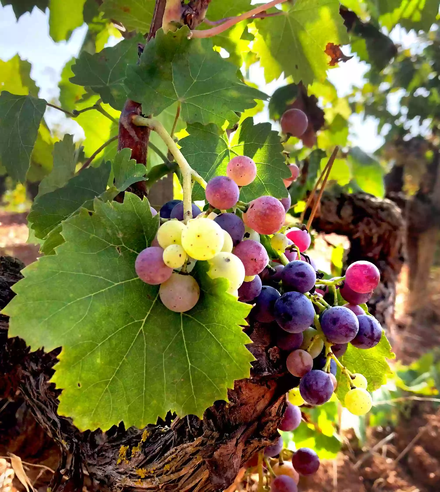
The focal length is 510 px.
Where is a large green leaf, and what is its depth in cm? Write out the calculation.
Location: (126, 325)
Edge pixels: (45, 256), (214, 400)
Apparent span = √((214 - 45)² + (400 - 256)²) = 222 px
Physical span ≈ 8.2 cm
Distance = focal length · physical span / apparent span = 510 · 8.2 / 222 = 18.8 cm
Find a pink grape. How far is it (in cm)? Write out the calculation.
Location: (265, 215)
Edge pixels: (243, 220), (285, 210)
Apparent span = √((285 - 243)² + (220 - 210)²) = 43 px
Physical span ≈ 1.7 cm
Distance = focal length · physical span / apparent span = 510 · 1.7 / 43 = 20.2 cm
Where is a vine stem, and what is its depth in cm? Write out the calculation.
Location: (178, 158)
Edge pixels: (151, 118), (191, 217)
Apparent span = √((191 - 151)² + (217 - 118)²) = 107 px
Physical span ≈ 4.5 cm
Distance = focal length · physical span / apparent span = 510 · 4.5 / 107 = 21.4 cm
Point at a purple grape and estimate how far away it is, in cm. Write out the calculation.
Location: (294, 312)
Edge pixels: (282, 294), (305, 329)
Apparent span = √((305 - 282)² + (329 - 294)²) = 42 px
Physical span ≈ 1.7 cm
Distance = focal length · physical span / apparent span = 510 · 1.7 / 42 = 20.6 cm
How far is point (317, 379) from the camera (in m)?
0.221
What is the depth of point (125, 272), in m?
0.190
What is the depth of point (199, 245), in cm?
17.4
